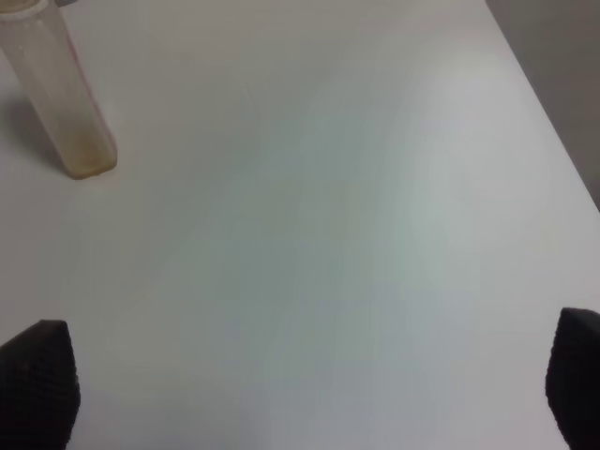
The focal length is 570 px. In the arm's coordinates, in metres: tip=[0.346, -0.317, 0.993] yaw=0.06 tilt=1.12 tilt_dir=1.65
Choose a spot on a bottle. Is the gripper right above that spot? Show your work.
Bottle: pixel (36, 44)
Going straight down, the gripper lands: below the image
Gap right in the image: about -0.166 m
Gap up in the image: about 0.269 m
Image right, in the arm's axes = (cos(yaw), sin(yaw)) = (cos(0.06), sin(0.06)) = (0.998, 0.060)
Image up, in the arm's axes = (-sin(yaw), cos(yaw)) = (-0.060, 0.998)
Move = gap right * image right + gap up * image up = -0.166 * (0.998, 0.060) + 0.269 * (-0.060, 0.998) = (-0.182, 0.259) m
Goal = tip + move = (0.346, -0.317) + (-0.182, 0.259) = (0.164, -0.058) m
Distance to move = sqrt((-0.182)^2 + 0.259^2) = 0.317 m
Lined up (within 0.02 m)? 0.317 >= 0.02, so no
